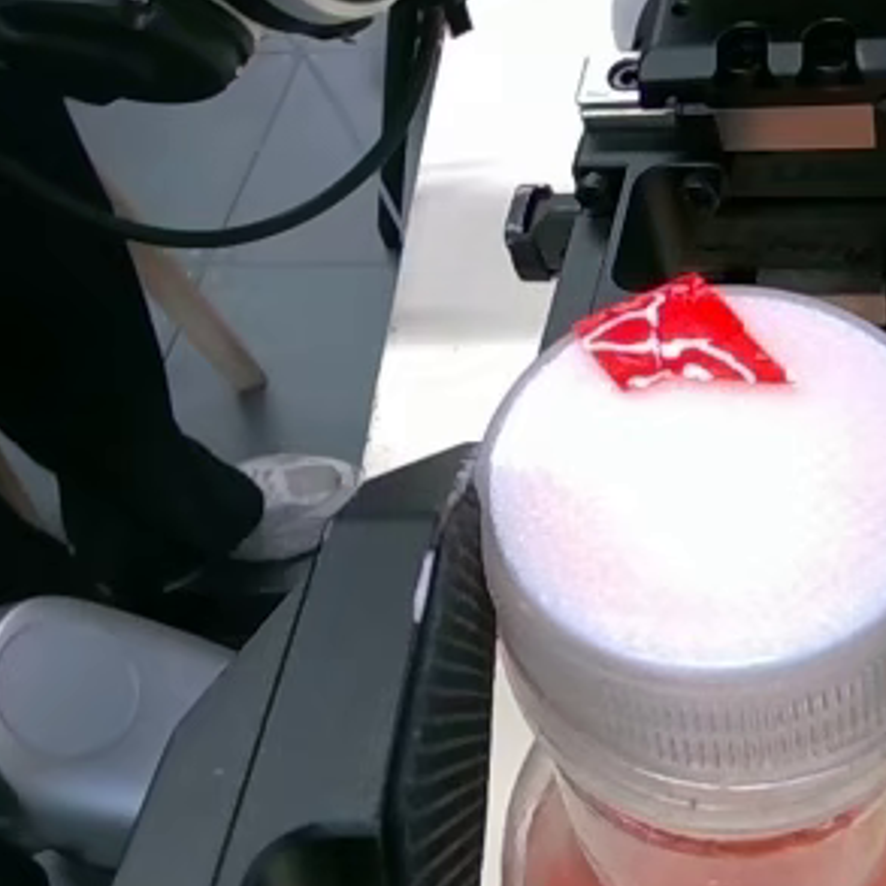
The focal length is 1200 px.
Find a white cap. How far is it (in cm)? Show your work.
Position in the image: (730, 560)
Endpoints: (712, 384), (764, 829)
Apparent span = √((764 − 712)² + (829 − 384)²) = 448 px
Actual span ≈ 3.3 cm
Distance = focal length × actual span / apparent span = 1200 × 3.3 / 448 = 8.8 cm
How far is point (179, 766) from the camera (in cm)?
6.3
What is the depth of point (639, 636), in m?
0.08
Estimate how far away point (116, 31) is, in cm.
26.5
